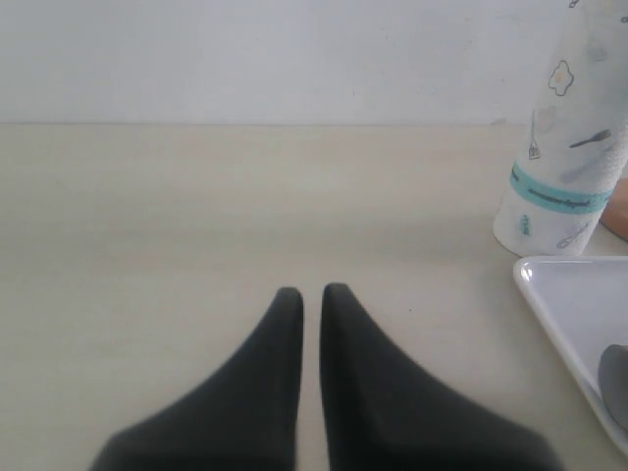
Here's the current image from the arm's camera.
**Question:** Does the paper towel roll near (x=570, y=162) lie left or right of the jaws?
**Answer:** Confirmed: right.

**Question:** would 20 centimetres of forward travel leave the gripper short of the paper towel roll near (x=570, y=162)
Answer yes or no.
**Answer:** yes

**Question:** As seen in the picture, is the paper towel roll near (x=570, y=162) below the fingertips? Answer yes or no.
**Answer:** No.

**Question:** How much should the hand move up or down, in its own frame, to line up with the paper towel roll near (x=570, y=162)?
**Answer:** Move the gripper 2.3 centimetres down.

